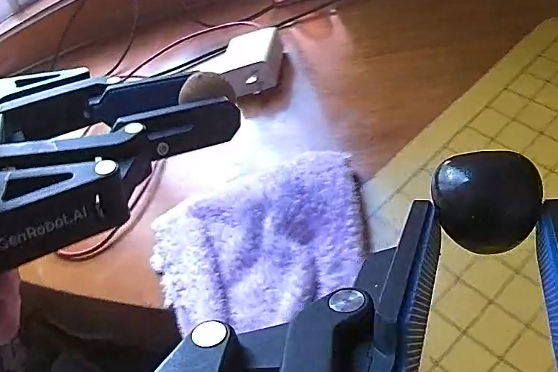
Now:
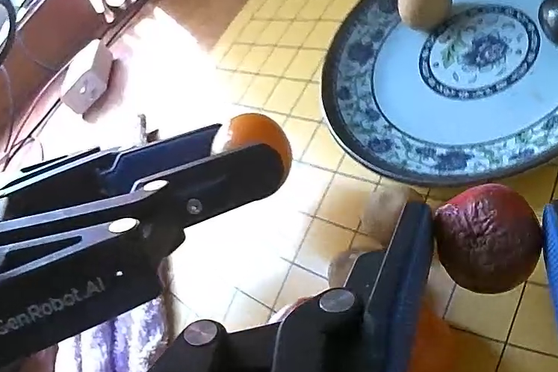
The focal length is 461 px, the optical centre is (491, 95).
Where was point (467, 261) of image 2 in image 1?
out of view
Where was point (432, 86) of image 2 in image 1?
out of view
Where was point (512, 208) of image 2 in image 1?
out of view
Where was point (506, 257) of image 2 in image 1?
out of view
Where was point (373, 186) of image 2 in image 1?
out of view
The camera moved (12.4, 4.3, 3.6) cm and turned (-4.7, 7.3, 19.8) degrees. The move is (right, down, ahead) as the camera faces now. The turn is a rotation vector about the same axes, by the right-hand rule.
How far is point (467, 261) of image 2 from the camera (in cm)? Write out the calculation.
Match in image 1: out of view, so can't triangulate
Estimated depth ≈ 11.0 cm
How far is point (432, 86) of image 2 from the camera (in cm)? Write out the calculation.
Match in image 1: out of view, so can't triangulate
Estimated depth ≈ 20.2 cm
